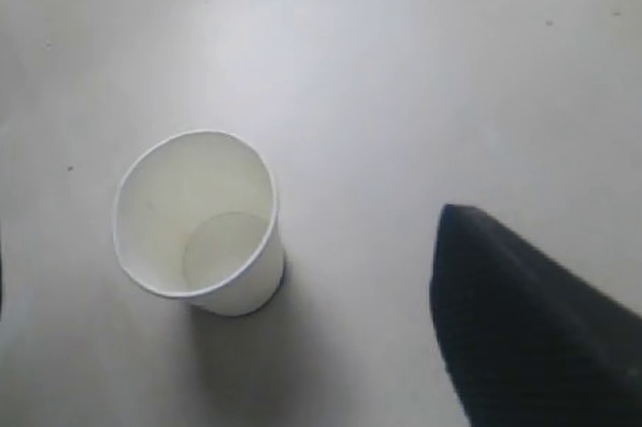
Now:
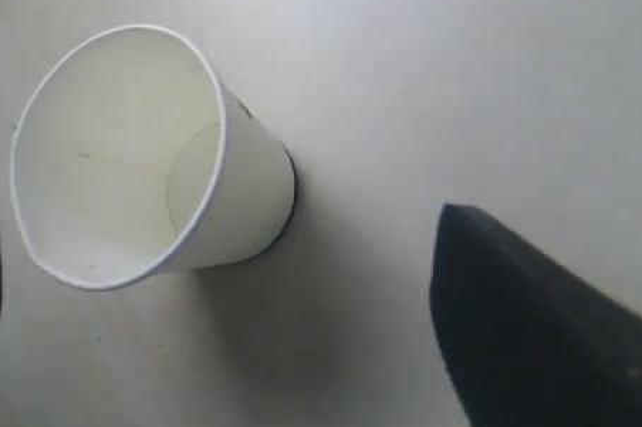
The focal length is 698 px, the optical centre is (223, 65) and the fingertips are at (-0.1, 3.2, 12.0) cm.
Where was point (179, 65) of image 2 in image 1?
[238, 168]
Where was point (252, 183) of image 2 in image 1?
[270, 260]
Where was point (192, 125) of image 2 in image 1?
[219, 208]
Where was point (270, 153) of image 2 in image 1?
[278, 247]
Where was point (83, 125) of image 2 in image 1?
[159, 186]
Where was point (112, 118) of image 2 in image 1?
[177, 187]
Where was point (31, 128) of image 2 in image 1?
[133, 177]
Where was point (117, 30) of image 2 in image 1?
[209, 131]
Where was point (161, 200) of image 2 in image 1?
[180, 253]
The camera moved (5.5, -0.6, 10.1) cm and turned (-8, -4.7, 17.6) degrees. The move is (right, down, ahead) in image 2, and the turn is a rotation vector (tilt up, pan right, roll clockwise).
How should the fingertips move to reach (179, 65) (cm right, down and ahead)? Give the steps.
Match in image 1: (238, 168)
Lens distortion: small
Corrected for the turn = (238, 168) rotated by (8, 4.7, -17.6) degrees = (310, 54)
Parallax in x = 310 - 179 = 131 px
Pixels from centre = 310 - 223 = 87 px
Depth = (focal length · move right - pixels from centre · move ahead) / parallax = (698 · 5.5 - 87 · 10.1) / 131 = (3839 - 878.7) / 131 = 2960.3 / 131 = 22.6 cm
Right of the camera = (x - centre x) · depth / focal length = (179 - 223) · 22.6 / 698 = -1.4 cm
Down from the camera = (y - centre y) · depth / focal length = (65 - 65) · 22.6 / 698 = 0.0 cm
Offset = (right, down, depth) - fingertips = (-1.4, 0.0, 22.6) - (-0.1, 3.2, 12.0) = (-1.3, -3.2, 10.6) cm
Between the fingers? no
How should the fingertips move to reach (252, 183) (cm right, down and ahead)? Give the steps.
Match in image 1: (270, 260)
Lens distortion: small
Corrected for the turn = (270, 260) rotated by (8, 4.7, -17.6) degrees = (367, 130)
Parallax in x = 367 - 252 = 115 px
Pixels from centre = 367 - 223 = 144 px
Depth = (focal length · move right - pixels from centre · move ahead) / parallax = (698 · 5.5 - 144 · 10.1) / 115 = (3839 - 1454.4) / 115 = 2384.6 / 115 = 20.7 cm
Right of the camera = (x - centre x) · depth / focal length = (252 - 223) · 20.7 / 698 = 0.9 cm
Down from the camera = (y - centre y) · depth / focal length = (183 - 65) · 20.7 / 698 = 3.5 cm
Offset = (right, down, depth) - fingertips = (0.9, 3.5, 20.7) - (-0.1, 3.2, 12.0) = (1.0, 0.3, 8.7) cm
Between the fingers? no
